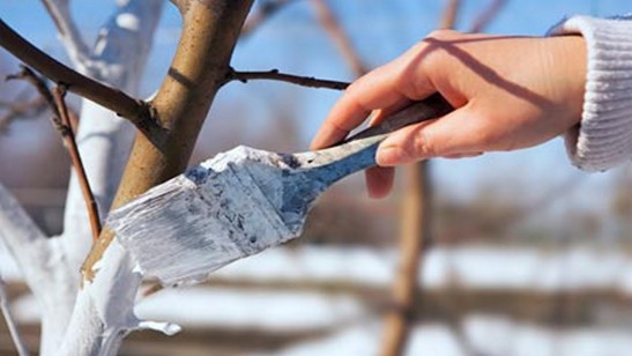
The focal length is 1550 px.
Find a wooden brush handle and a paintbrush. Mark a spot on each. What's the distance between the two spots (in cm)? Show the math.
Wooden brush handle: at (365, 143), depth: about 86.2 cm
Paintbrush: at (243, 201), depth: about 83.0 cm
Difference across the image: about 7.4 cm
Depth difference = 86.2 - 83.0 = 3.2 cm
Total distance = sqrt(difference across the image^2 + depth difference^2) = sqrt(7.4^2 + 3.2^2) = 8.1 cm
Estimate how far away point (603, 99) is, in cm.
85.0
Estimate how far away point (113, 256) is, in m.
0.879
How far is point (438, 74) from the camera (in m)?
0.853
